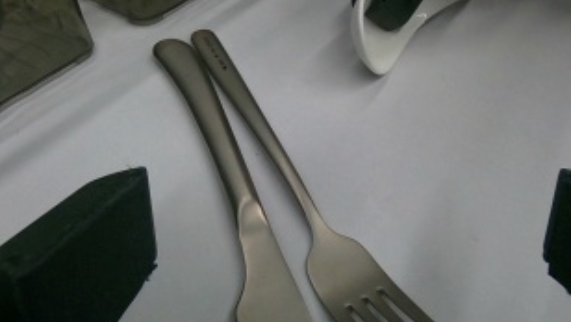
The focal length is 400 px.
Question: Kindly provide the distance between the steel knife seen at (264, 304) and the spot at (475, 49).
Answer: Around 18.0 centimeters.

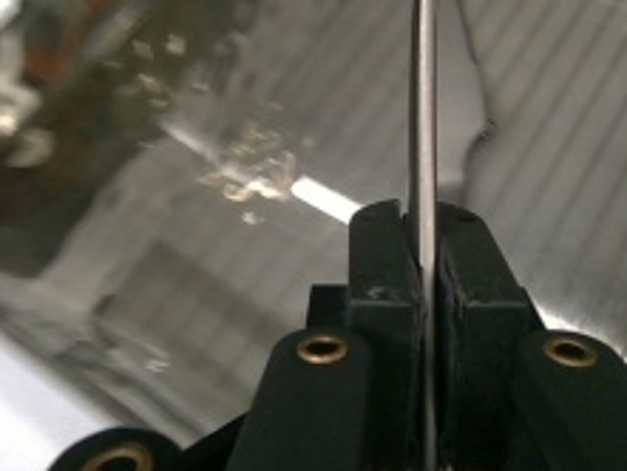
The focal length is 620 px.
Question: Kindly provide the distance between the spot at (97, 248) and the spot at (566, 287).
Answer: Around 15.2 centimeters.

